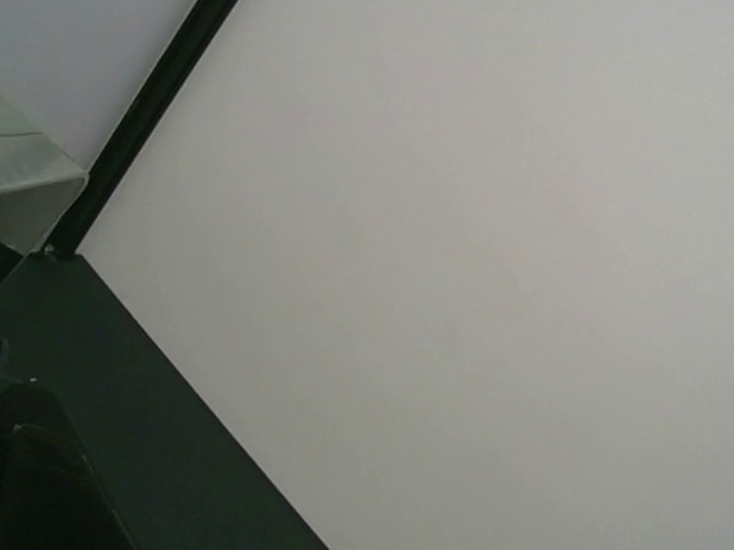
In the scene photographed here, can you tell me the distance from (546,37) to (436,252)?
0.24 meters

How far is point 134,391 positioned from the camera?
2.467 feet

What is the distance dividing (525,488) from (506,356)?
13.5 cm

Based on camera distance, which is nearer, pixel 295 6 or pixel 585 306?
pixel 585 306

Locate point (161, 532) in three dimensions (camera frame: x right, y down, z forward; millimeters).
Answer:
(-188, 237, 609)

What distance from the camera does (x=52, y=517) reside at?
12.9 cm

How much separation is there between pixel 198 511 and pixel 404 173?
0.41 metres

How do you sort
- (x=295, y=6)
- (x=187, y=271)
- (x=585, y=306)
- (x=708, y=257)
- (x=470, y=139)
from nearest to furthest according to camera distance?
(x=708, y=257) < (x=585, y=306) < (x=470, y=139) < (x=295, y=6) < (x=187, y=271)

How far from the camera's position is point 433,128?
0.70 meters

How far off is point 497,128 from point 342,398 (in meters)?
0.34

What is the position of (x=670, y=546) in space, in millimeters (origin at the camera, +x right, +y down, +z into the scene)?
(286, 255, 605)

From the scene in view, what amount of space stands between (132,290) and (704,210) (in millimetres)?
686

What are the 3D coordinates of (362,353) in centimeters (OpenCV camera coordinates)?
(-0.4, 8.8, 73.8)

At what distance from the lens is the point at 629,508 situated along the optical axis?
0.62 metres

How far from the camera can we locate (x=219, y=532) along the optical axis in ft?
2.15

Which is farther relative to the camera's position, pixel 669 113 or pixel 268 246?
pixel 268 246

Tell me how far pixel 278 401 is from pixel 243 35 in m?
0.45

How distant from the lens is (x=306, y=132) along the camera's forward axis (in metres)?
0.77

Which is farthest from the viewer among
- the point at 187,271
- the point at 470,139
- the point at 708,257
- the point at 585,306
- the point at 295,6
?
the point at 187,271

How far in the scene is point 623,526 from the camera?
2.041ft

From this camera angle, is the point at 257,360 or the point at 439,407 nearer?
the point at 439,407

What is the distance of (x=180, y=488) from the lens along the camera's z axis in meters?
0.67

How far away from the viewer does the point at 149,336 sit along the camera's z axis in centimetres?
85.7
